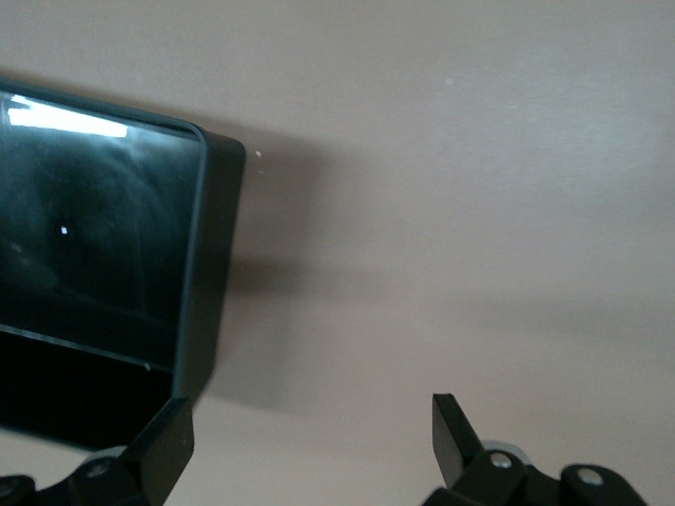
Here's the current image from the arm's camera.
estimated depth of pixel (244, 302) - 36 cm
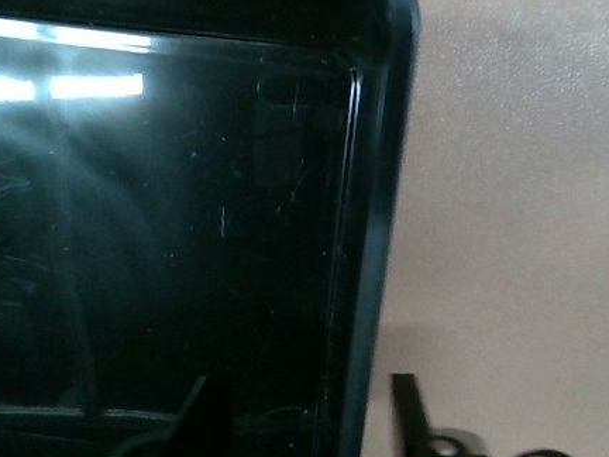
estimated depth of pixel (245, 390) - 19 cm
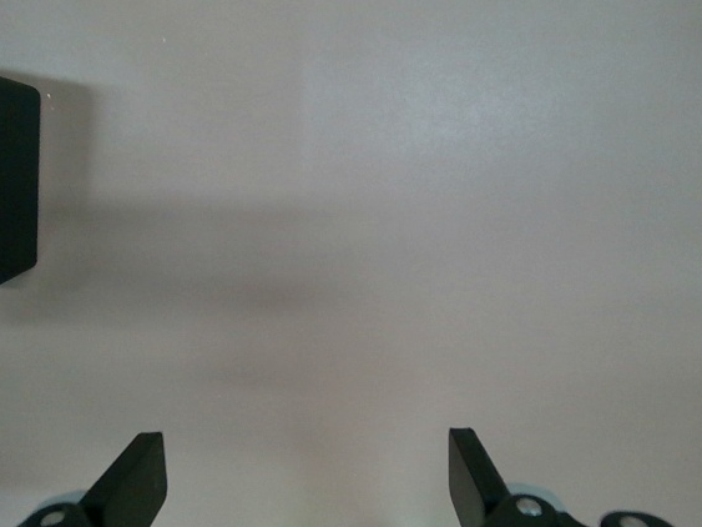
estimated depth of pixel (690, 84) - 54 cm
